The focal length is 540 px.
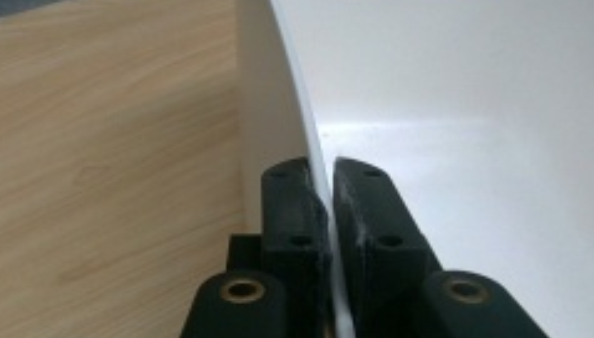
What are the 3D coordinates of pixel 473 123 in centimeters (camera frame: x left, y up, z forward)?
(-10.0, 2.6, 31.3)

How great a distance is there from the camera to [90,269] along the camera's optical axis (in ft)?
0.800

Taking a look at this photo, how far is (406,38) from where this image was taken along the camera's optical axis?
0.942 ft

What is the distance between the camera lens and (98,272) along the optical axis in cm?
24.4

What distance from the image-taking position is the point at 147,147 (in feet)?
1.000

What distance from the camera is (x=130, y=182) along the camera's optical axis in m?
0.285

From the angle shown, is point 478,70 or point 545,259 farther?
point 478,70

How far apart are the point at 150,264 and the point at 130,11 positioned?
0.790 feet

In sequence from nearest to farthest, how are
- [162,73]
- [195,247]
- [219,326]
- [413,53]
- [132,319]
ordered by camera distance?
[219,326] → [132,319] → [195,247] → [413,53] → [162,73]

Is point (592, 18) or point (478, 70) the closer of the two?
point (592, 18)

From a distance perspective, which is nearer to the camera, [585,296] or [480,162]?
[585,296]

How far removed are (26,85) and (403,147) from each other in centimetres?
24.0

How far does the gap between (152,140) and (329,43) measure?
0.375ft

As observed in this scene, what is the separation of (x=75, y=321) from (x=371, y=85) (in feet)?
0.624

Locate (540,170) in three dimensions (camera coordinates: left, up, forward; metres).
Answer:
(-0.129, -0.001, 0.293)

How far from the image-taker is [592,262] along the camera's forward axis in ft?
0.852

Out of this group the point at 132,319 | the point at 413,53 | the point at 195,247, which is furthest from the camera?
the point at 413,53

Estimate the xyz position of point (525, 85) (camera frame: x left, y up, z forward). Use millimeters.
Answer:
(-124, 45, 300)

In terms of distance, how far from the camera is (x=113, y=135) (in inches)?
12.24

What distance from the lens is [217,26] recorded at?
40.3cm

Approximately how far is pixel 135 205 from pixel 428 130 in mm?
166

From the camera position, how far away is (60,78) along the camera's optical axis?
347mm

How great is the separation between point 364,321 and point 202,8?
0.381 metres
